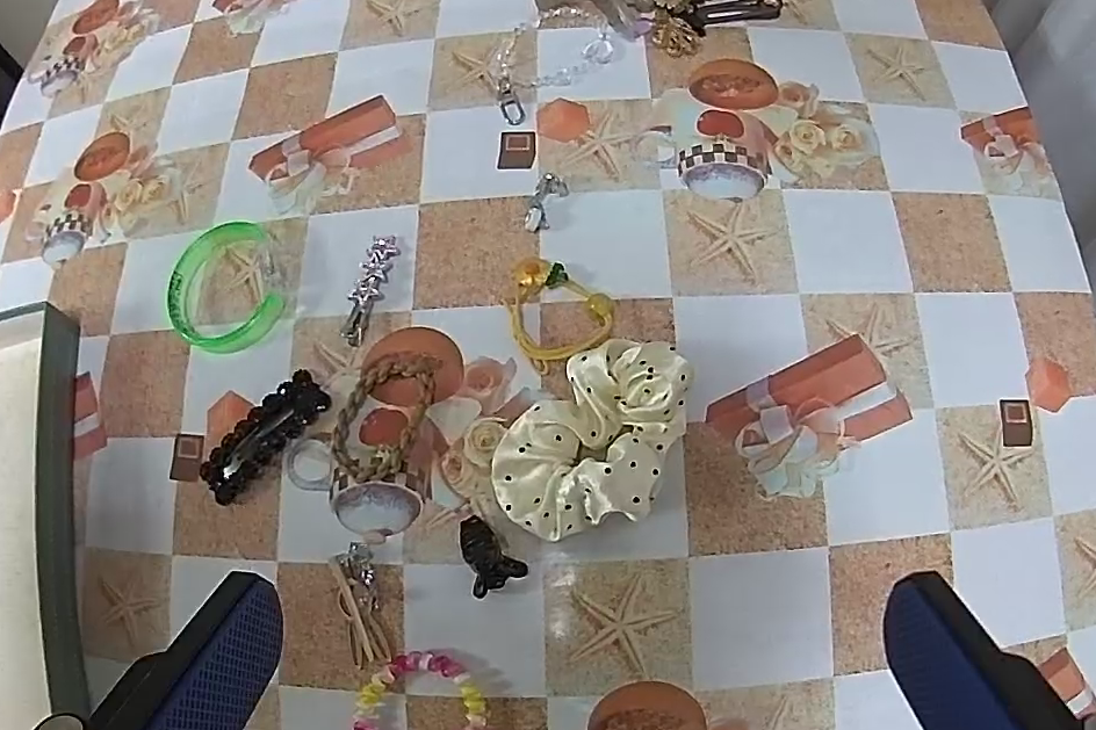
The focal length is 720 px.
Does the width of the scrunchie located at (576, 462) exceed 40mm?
Yes
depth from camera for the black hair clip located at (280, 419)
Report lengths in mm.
337mm
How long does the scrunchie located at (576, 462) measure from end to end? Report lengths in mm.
95mm
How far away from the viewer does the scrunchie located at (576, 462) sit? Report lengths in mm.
318mm
